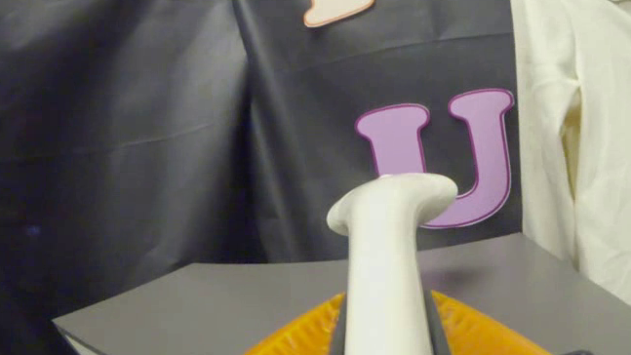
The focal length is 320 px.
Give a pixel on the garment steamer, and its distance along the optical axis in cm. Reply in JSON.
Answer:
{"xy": [390, 286], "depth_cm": 12.3}

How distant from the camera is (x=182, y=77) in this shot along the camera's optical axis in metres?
0.56

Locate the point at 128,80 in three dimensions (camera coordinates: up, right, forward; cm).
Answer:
(18.8, -35.5, 48.7)

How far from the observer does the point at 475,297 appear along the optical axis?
0.714 feet

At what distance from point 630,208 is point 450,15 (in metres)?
0.55

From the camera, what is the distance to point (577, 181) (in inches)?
7.86

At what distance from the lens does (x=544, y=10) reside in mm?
207

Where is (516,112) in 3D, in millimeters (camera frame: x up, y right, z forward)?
(136, 360, 487)

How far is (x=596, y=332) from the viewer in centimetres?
11.0

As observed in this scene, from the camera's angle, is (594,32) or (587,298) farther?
(594,32)

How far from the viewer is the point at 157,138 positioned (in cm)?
51.4

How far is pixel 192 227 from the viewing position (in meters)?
0.52

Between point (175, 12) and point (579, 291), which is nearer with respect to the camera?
point (579, 291)

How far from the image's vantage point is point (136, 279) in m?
0.45

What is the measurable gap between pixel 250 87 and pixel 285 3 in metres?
0.26

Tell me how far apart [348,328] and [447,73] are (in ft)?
1.88

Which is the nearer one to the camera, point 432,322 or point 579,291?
point 432,322

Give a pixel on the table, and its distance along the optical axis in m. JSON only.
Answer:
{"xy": [541, 295], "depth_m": 0.180}
